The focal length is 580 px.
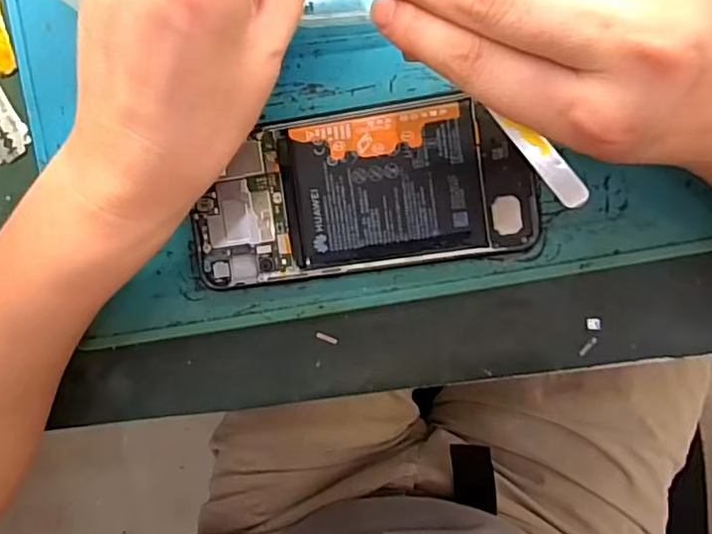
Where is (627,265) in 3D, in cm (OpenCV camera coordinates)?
(12.0, -0.1, 27.2)

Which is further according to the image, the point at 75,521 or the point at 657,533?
the point at 75,521

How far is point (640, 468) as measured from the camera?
1.678 feet

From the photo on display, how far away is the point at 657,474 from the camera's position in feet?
1.71

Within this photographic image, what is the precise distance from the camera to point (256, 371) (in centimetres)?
28.4

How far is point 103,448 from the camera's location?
1.06m

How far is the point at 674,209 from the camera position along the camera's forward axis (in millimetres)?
269

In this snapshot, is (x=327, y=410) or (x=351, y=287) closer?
(x=351, y=287)

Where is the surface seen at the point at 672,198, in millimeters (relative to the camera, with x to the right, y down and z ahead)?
(138, -30, 269)

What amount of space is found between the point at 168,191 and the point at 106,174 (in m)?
0.02

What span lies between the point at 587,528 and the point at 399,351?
325 millimetres

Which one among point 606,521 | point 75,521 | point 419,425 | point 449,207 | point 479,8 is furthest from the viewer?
point 75,521

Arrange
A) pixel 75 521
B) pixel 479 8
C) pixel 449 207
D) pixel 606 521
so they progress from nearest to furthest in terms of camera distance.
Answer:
pixel 479 8
pixel 449 207
pixel 606 521
pixel 75 521

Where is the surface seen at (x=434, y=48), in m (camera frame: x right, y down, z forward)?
(0.025, -0.072, 0.193)

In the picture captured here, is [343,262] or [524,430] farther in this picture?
[524,430]

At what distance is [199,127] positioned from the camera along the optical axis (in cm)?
19.1

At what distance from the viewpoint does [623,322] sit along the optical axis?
274 mm

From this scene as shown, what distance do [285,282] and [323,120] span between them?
0.08m

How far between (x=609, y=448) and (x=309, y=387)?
341 millimetres

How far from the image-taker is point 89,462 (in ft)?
3.46

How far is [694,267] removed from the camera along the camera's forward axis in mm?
270

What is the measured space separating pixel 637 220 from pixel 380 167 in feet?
0.38

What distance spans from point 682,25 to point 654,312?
0.478ft
